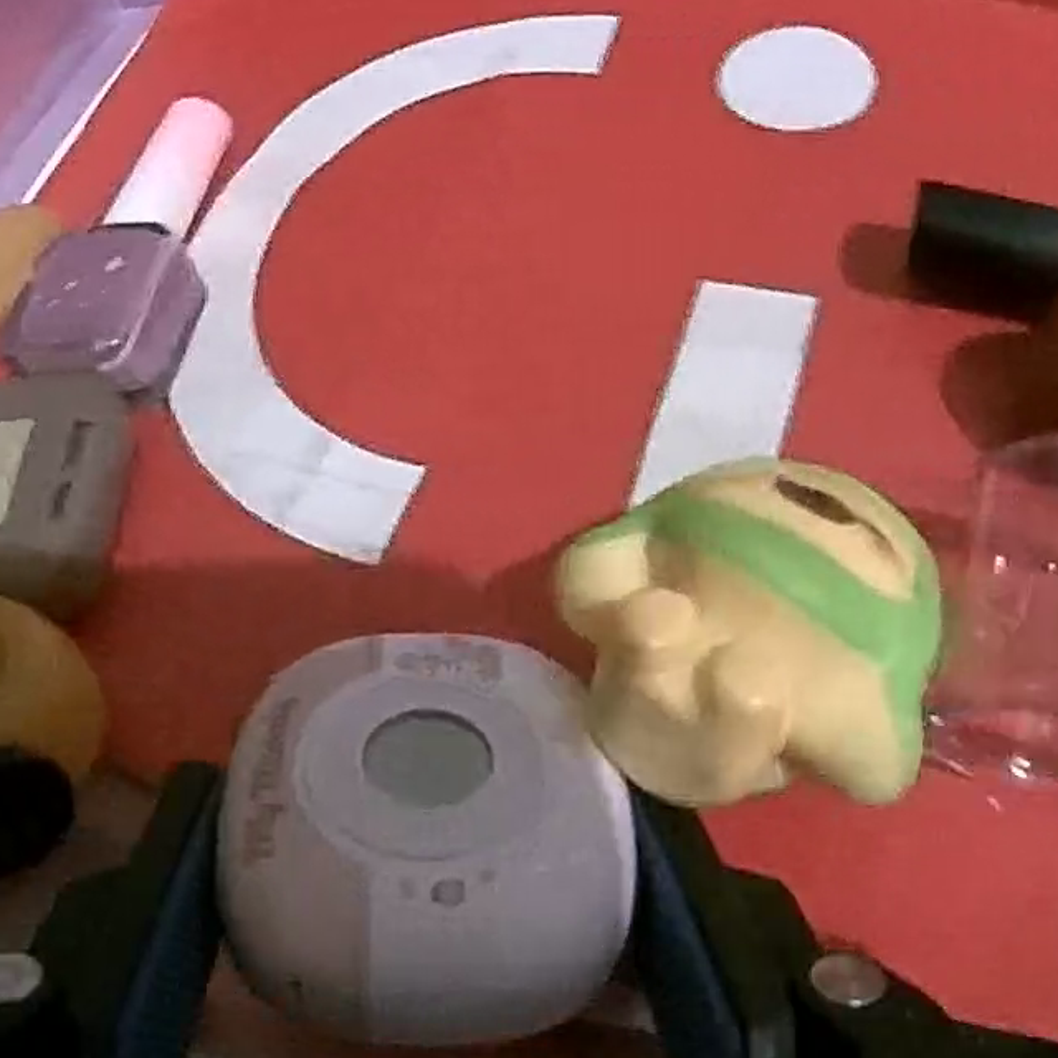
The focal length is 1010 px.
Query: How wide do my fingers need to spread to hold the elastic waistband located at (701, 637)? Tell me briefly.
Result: The camera can't see the elastic waistband from here.
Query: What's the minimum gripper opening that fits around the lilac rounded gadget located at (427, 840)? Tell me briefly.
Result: Somewhere near 4.3 cm.
